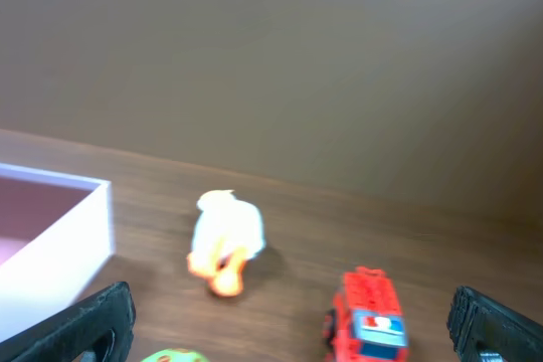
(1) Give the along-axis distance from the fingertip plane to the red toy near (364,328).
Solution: roughly 11 cm
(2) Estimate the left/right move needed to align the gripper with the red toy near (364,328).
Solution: right: 5 cm
